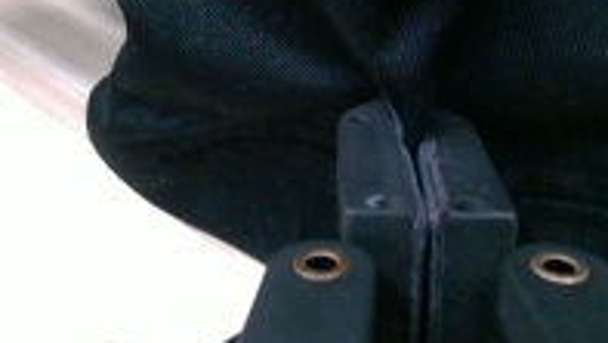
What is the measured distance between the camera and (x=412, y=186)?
0.266 feet

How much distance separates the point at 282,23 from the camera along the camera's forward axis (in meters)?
0.099

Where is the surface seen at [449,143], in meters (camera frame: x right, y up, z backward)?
(0.020, 0.004, -0.090)

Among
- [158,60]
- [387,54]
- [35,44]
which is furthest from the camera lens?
[35,44]

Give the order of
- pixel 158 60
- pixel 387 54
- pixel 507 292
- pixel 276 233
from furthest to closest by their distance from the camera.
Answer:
pixel 276 233 > pixel 158 60 > pixel 387 54 > pixel 507 292

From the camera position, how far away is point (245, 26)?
3.92 inches

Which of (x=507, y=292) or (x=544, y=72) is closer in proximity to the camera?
(x=507, y=292)

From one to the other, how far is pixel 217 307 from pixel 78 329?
0.108 ft

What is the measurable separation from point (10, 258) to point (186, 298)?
2.04 inches

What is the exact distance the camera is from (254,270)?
0.544ft

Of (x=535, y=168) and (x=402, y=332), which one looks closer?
(x=402, y=332)

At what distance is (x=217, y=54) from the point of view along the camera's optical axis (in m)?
0.102

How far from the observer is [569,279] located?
0.223 feet

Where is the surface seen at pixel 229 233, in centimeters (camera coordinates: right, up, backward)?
(-1.7, -1.4, -16.2)

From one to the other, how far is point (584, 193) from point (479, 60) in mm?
35

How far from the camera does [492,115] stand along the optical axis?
10.6 cm

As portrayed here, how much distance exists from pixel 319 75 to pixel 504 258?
0.136 feet

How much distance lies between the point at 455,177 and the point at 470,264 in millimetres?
11

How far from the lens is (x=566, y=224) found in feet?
0.395

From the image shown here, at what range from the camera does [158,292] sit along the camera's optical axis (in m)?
0.166

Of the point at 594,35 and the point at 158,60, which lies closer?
the point at 594,35

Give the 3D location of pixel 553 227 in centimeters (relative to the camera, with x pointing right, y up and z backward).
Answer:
(4.6, -1.0, -12.2)

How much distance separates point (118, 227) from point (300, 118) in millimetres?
87
